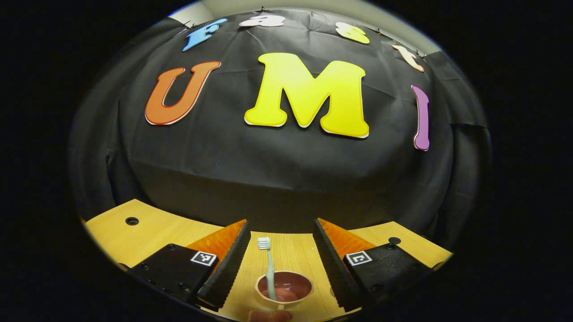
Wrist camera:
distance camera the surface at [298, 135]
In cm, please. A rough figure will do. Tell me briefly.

Estimated at 34 cm.

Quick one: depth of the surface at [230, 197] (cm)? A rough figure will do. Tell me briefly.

Roughly 35 cm from the viewpoint.

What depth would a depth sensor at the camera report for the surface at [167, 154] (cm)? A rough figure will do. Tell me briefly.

It's roughly 30 cm from the lens.

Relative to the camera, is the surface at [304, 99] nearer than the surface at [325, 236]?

No

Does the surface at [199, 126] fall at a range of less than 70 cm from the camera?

Yes

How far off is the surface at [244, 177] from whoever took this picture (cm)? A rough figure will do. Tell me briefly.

It's roughly 35 cm from the lens.

